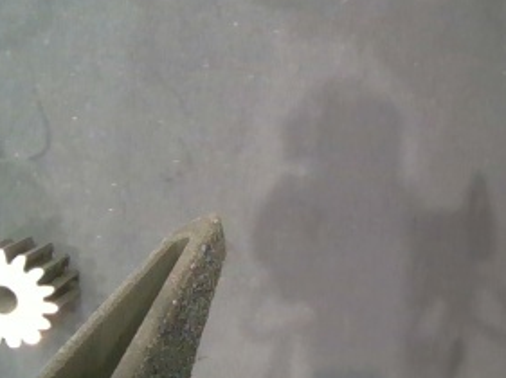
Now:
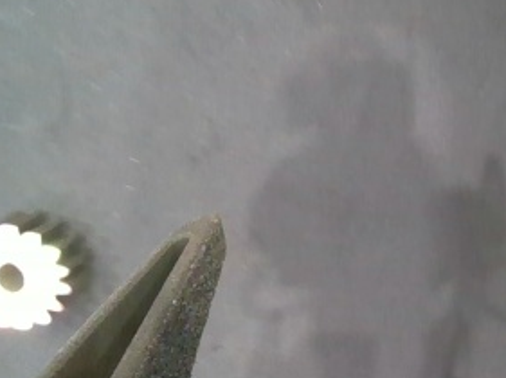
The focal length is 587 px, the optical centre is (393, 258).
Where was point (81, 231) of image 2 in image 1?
[67, 253]
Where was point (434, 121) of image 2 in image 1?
[391, 130]
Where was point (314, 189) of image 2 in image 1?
[283, 201]
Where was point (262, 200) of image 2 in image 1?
[235, 214]
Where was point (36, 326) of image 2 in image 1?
[27, 346]
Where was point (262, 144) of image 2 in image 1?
[231, 162]
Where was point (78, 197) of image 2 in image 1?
[62, 222]
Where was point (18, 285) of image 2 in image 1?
[12, 306]
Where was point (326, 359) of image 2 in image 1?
[307, 363]
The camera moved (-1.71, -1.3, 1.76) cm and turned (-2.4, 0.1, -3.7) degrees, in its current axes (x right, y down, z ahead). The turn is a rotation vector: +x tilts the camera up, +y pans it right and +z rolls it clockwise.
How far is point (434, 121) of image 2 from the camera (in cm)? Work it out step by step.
Same point in image 1: (391, 130)
Lens distortion: small
Corrected for the turn = (391, 130) rotated by (2.4, -0.1, 3.7) degrees = (399, 104)
Disparity in x = 399 − 434 = -35 px
Pixels from centre = 399 − 393 = 6 px
Depth = (focal length × move right − pixels from centre × move ahead) ÷ disparity = (587 × (-1.71) − 6 × 1.76) ÷ (-35) = (-1003.77 − 10.56) ÷ (-35) = -1014.33 ÷ (-35) = 29.0 cm
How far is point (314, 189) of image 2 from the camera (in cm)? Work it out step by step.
Same point in image 1: (283, 201)
Lens distortion: small
Corrected for the turn = (283, 201) rotated by (2.4, -0.1, 3.7) degrees = (286, 169)
Disparity in x = 286 − 314 = -28 px
Pixels from centre = 286 − 393 = -107 px
Depth = (focal length × move right − pixels from centre × move ahead) ÷ disparity = (587 × (-1.71) − (-107) × 1.76) ÷ (-28) = (-1003.77 − (-188.32)) ÷ (-28) = -815.45 ÷ (-28) = 29.1 cm
